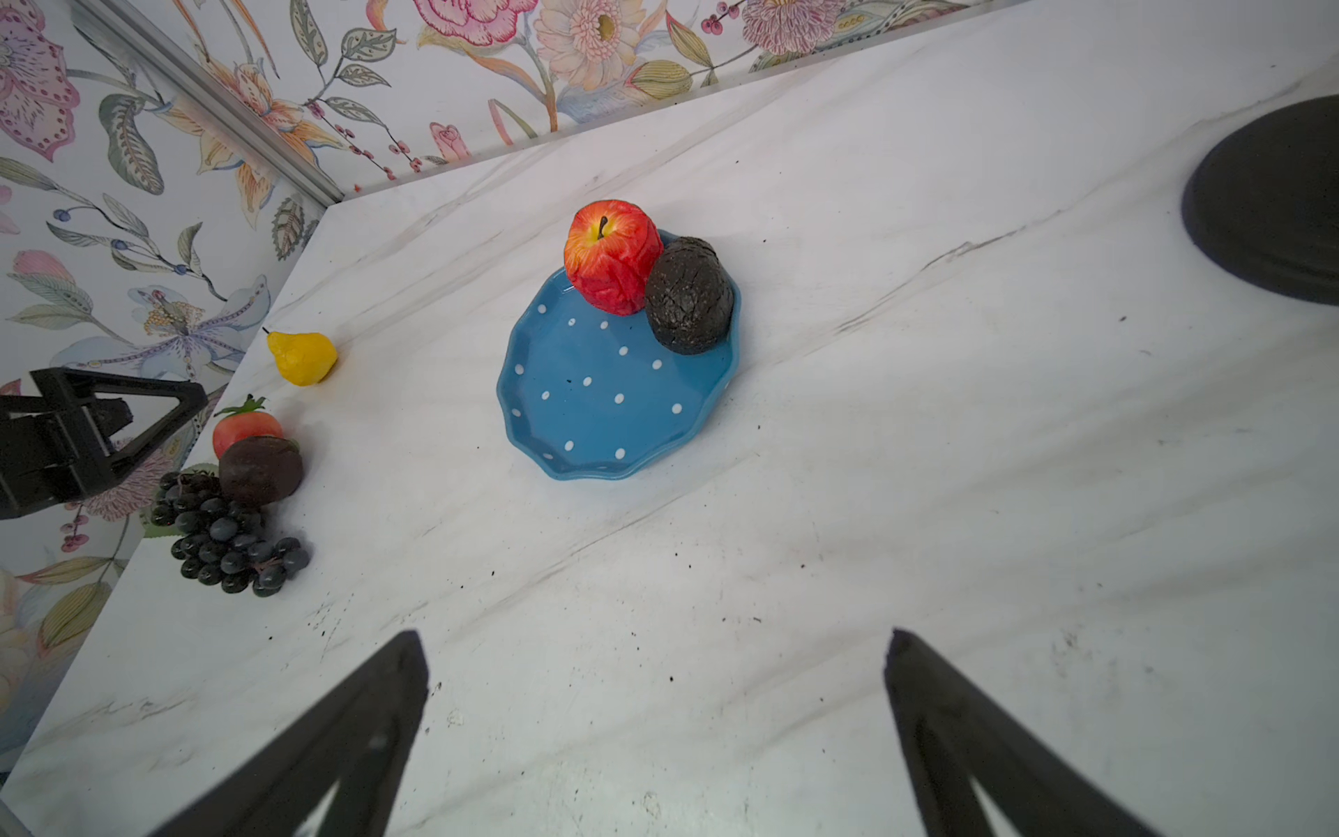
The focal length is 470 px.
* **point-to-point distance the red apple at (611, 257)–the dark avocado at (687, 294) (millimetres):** 65
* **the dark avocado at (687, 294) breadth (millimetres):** 58
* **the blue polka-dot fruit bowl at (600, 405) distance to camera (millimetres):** 344
